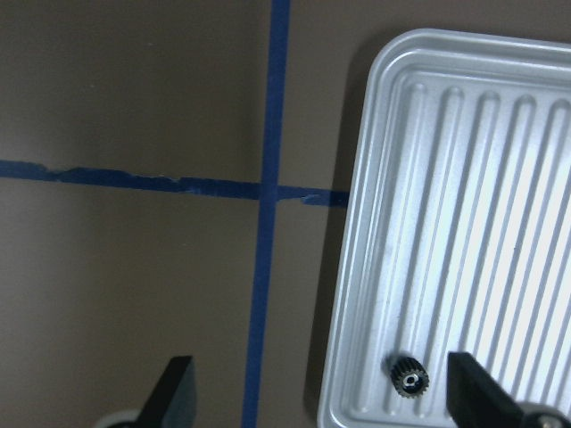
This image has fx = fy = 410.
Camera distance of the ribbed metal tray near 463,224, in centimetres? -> I'd say 24.5 cm.
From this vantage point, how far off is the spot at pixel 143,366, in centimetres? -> The spot at pixel 143,366 sits about 26.9 cm away.
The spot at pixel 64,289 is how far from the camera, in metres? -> It's about 0.257 m away.
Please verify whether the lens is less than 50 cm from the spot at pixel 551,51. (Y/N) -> Y
